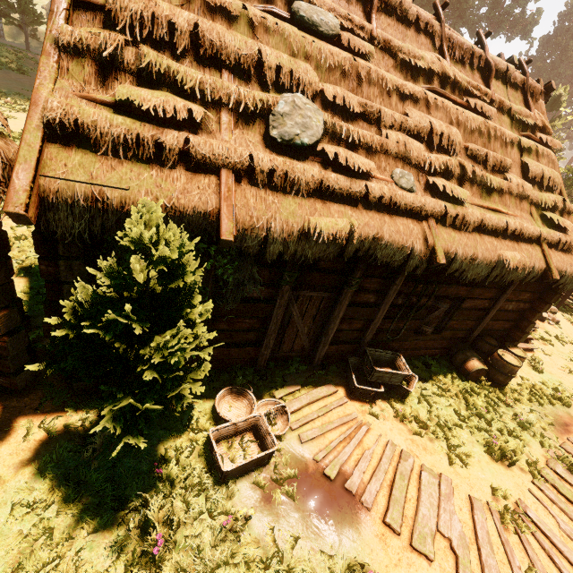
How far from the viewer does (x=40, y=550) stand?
3197mm

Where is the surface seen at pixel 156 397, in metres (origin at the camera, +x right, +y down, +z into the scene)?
(-1.44, 1.23, 3.16)

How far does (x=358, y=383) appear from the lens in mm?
6828

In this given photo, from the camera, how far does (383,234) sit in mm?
4977

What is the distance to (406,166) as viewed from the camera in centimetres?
571

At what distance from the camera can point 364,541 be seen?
163 inches

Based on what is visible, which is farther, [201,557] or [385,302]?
[385,302]

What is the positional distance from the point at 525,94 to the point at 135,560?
532 inches

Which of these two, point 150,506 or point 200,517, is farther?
point 200,517

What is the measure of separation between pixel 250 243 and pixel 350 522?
4.42 m

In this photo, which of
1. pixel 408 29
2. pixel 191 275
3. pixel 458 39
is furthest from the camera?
pixel 458 39

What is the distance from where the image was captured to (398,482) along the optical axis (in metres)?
4.95

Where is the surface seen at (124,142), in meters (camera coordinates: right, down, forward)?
(-1.92, -1.71, 3.41)

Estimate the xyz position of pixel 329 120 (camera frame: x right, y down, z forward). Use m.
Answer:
(0.73, -2.85, 4.91)

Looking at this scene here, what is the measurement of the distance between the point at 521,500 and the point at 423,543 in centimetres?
254

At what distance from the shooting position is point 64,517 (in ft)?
11.4

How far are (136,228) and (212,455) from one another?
372 centimetres

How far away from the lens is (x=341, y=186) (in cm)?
464

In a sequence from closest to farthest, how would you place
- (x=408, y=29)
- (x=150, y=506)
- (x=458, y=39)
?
(x=150, y=506), (x=408, y=29), (x=458, y=39)

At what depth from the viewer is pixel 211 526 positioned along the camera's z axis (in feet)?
12.3

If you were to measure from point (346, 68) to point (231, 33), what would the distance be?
214cm

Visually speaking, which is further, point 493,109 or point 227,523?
point 493,109

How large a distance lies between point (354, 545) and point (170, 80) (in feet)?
22.8
